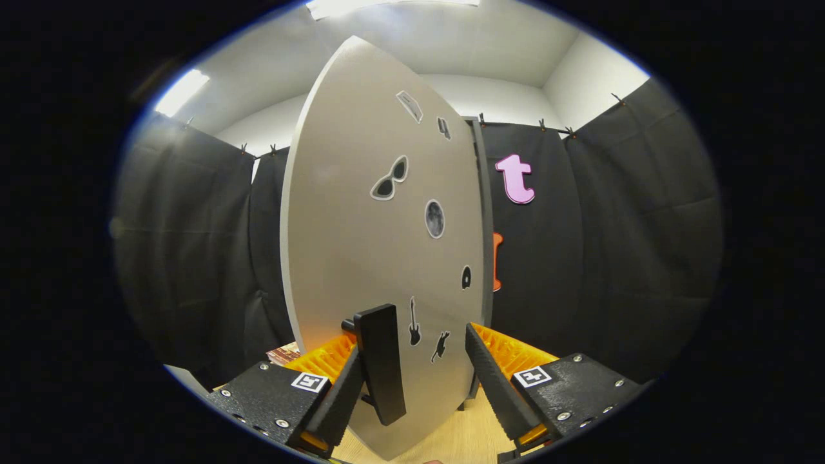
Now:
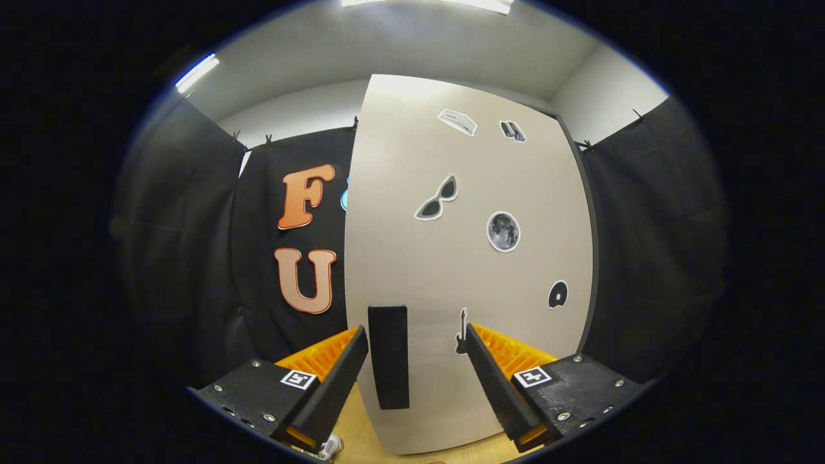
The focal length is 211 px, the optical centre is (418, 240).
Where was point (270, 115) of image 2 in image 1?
[272, 121]
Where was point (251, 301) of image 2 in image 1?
[267, 283]
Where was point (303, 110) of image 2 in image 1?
hidden
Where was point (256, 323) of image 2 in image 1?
[271, 302]
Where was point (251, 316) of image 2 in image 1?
[267, 296]
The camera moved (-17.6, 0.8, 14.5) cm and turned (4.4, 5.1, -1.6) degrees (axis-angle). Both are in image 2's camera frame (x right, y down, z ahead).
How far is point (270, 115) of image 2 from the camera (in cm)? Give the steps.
Match in image 1: (272, 121)
Lens distortion: too large to triangulate
Estimated depth: about 111.3 cm
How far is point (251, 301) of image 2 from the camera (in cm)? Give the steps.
Match in image 1: (267, 283)
Lens distortion: too large to triangulate
Estimated depth: about 67.9 cm
